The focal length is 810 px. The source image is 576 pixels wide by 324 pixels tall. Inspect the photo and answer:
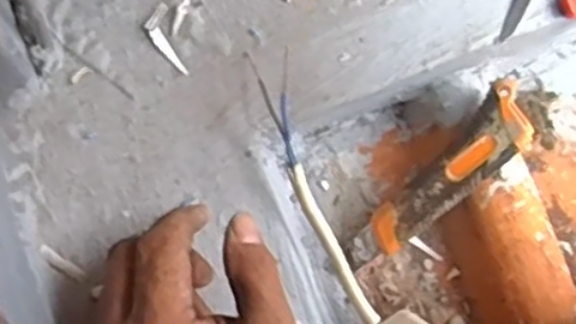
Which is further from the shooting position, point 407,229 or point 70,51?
point 407,229

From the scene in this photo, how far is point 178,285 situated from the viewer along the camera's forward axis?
39.1cm

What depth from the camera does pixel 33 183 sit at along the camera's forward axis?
456 millimetres

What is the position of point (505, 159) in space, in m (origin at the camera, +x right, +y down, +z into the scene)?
(0.139, -0.002, 0.509)

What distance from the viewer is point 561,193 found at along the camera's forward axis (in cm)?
56.5

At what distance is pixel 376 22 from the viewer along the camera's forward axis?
0.494m

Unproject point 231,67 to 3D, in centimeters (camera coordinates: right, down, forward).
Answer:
(-3.4, -5.6, 48.6)

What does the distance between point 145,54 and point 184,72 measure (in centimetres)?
2.4

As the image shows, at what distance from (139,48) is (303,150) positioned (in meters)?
0.138

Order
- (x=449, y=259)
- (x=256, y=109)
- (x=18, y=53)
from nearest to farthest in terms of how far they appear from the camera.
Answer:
1. (x=18, y=53)
2. (x=256, y=109)
3. (x=449, y=259)

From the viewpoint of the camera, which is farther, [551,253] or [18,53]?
[551,253]

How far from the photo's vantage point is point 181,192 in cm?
47.1

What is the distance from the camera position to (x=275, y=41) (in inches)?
19.14

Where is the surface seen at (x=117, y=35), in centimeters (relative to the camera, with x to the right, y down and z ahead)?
(-9.9, -7.3, 47.4)

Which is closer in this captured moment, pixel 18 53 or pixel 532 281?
pixel 18 53

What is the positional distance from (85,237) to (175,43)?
0.404 feet

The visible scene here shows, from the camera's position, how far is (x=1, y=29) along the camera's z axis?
42.3 centimetres

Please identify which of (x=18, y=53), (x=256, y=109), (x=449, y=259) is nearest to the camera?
(x=18, y=53)

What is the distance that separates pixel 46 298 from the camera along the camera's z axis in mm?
433

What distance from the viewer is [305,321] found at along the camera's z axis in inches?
18.62

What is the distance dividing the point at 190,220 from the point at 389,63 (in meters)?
0.163

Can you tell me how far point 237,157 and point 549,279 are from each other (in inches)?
8.67
